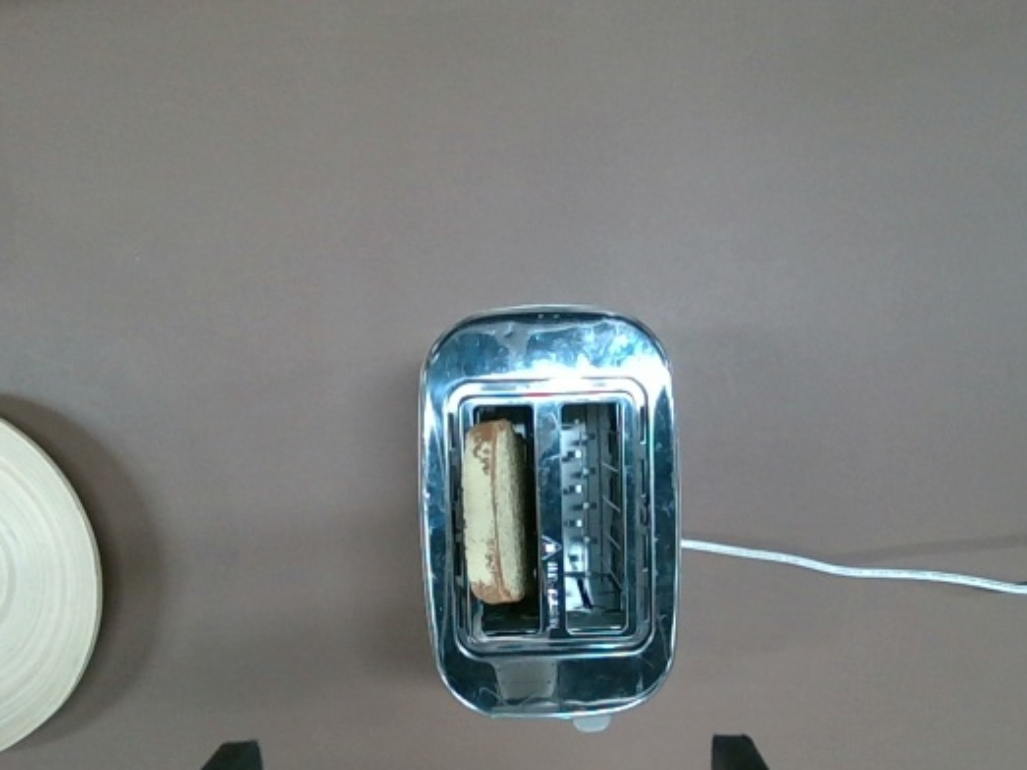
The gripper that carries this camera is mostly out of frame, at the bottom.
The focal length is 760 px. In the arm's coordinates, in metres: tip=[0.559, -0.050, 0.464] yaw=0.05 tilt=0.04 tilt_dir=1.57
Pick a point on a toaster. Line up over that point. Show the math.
Toaster: pixel (546, 364)
Going straight down, the gripper lands at: (515, 537)
Error right in the image: about 0.020 m
Error up in the image: about 0.101 m
Image right, in the arm's axes = (cos(yaw), sin(yaw)) = (cos(0.05), sin(0.05)) = (0.999, 0.050)
Image up, in the arm's axes = (-sin(yaw), cos(yaw)) = (-0.050, 0.999)
Move = error right * image right + error up * image up = 0.020 * (0.999, 0.050) + 0.101 * (-0.050, 0.999) = (0.015, 0.102) m
New position = tip + move = (0.559, -0.050) + (0.015, 0.102) = (0.574, 0.052) m
Distance to move = sqrt(0.015^2 + 0.102^2) = 0.103 m
Already lined up (within 0.02 m)? 0.103 >= 0.02, so no
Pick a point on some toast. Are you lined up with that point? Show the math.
Toast: pixel (497, 517)
Going straight down, the gripper lands at: (515, 537)
Error right in the image: about -0.010 m
Error up in the image: about 0.013 m
Image right, in the arm's axes = (cos(yaw), sin(yaw)) = (cos(0.05), sin(0.05)) = (0.999, 0.050)
Image up, in the arm's axes = (-sin(yaw), cos(yaw)) = (-0.050, 0.999)
Move = error right * image right + error up * image up = -0.010 * (0.999, 0.050) + 0.013 * (-0.050, 0.999) = (-0.011, 0.012) m
New position = tip + move = (0.559, -0.050) + (-0.011, 0.012) = (0.548, -0.038) m
Distance to move = sqrt((-0.011)^2 + 0.012^2) = 0.016 m
Lined up (within 0.02 m)? 0.016 < 0.02, so yes
